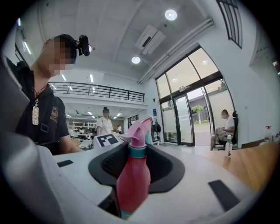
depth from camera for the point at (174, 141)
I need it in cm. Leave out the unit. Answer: 305
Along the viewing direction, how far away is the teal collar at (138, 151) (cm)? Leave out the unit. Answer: 9
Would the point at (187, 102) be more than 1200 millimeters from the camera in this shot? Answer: Yes.
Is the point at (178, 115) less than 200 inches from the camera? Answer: Yes.
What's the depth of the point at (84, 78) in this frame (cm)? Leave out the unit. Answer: 287
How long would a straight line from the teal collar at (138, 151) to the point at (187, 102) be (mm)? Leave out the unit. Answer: 3489
